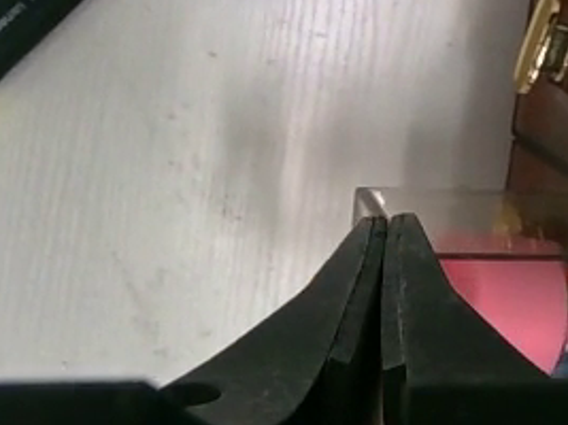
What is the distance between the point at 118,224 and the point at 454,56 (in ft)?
0.477

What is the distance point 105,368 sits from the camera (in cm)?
35.3

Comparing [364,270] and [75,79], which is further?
[75,79]

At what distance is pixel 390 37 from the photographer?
32.3 centimetres

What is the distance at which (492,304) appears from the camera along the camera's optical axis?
19.8 centimetres

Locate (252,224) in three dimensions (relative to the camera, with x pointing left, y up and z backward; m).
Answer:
(0.012, -0.004, -0.341)

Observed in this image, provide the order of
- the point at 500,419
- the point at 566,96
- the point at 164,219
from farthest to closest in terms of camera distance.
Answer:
the point at 164,219
the point at 566,96
the point at 500,419

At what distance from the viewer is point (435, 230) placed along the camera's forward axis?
23.5 centimetres

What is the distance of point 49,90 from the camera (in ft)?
1.031

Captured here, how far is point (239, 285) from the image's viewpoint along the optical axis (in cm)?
34.9

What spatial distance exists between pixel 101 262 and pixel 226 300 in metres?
0.051

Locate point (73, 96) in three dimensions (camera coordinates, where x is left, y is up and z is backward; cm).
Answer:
(7.5, 4.2, -31.6)

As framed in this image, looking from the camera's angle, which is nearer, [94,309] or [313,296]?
[313,296]

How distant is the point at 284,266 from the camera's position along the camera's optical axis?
34.9 cm

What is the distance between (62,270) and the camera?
0.337 m

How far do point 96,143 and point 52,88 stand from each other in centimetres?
2.5

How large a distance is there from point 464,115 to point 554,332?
152 millimetres

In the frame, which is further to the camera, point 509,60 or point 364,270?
point 509,60

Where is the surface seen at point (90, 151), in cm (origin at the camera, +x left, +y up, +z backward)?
(7.0, 2.3, -32.3)

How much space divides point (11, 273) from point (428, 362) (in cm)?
27.5

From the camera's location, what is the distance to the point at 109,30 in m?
0.310

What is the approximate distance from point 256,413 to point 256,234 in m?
0.272

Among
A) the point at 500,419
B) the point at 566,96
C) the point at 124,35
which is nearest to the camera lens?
the point at 500,419
